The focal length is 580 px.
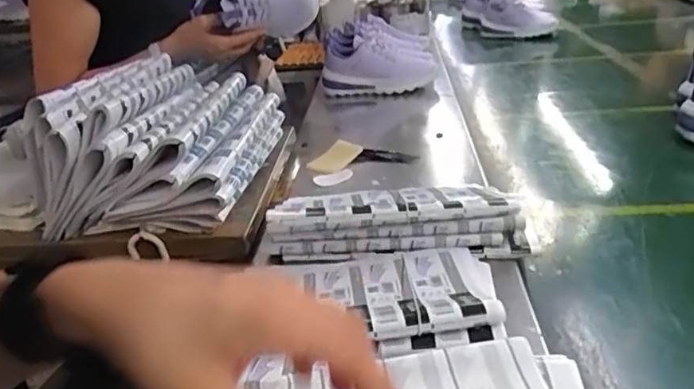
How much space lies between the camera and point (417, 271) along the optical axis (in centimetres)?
53.7

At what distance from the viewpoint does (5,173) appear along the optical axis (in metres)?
0.736

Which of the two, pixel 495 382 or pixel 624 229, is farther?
pixel 624 229

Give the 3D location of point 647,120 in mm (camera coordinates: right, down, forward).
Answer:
(483, -119, 934)

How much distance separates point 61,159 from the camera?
1.888 feet

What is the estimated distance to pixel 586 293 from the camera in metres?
0.548

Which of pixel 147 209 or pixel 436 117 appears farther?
pixel 436 117

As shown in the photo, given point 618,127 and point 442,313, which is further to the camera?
point 618,127

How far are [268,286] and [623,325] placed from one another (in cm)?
37.5

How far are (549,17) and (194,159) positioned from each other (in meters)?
1.203

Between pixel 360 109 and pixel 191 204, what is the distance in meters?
0.558

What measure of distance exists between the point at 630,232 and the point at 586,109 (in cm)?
47.4

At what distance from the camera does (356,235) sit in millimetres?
563

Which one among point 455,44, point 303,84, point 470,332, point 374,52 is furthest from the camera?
point 303,84

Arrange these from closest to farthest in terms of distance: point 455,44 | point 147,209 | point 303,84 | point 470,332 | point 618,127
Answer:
point 470,332 < point 147,209 < point 618,127 < point 455,44 < point 303,84

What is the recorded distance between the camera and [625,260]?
589mm

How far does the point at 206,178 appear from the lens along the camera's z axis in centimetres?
55.4

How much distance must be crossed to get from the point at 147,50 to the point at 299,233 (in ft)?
1.743

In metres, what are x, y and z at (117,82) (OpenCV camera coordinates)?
(-0.270, -0.132, 0.679)

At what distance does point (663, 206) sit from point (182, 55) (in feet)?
2.351

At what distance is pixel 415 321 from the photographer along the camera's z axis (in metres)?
0.439

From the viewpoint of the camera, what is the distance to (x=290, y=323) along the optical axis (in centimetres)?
26.7

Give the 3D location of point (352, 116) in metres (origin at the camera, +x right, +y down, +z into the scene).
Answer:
(0.010, -0.147, 1.086)
